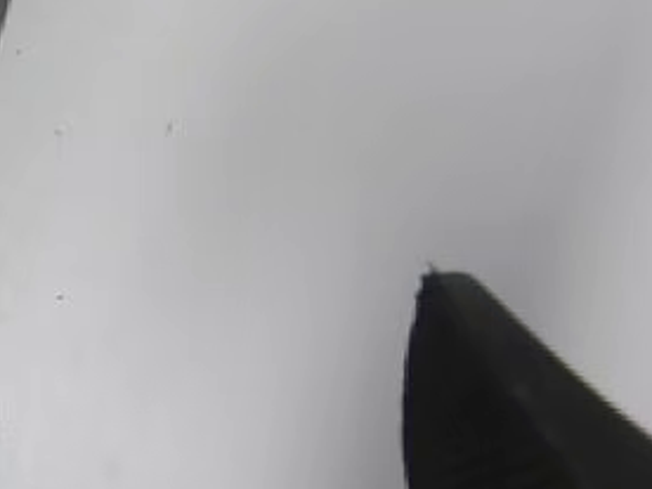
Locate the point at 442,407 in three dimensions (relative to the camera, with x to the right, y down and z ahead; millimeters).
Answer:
(10, 15, 109)

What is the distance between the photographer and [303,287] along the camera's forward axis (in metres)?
0.403

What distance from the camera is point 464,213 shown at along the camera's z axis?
40.6 centimetres

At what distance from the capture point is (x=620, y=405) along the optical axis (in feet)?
1.362

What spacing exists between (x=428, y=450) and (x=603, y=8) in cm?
32.0

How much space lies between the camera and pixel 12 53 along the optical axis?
389 mm

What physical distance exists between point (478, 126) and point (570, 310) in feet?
0.230

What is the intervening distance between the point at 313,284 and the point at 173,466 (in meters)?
0.078

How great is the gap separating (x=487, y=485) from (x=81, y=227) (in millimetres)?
313

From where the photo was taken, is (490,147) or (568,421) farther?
(490,147)

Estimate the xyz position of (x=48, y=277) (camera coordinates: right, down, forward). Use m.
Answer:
(-0.095, 0.012, 0.395)

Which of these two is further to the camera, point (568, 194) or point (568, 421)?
point (568, 194)

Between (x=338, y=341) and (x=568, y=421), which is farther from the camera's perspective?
(x=338, y=341)

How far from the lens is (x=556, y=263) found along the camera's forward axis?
0.410 metres

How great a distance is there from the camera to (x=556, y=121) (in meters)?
0.407

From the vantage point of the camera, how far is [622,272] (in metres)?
0.412

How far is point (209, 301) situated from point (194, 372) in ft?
0.081

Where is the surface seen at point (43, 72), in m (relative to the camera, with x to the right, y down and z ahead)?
(-0.097, -0.059, 0.390)

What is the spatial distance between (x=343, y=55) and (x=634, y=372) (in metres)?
0.146

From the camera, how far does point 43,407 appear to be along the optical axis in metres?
0.397

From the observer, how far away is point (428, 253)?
0.406 metres
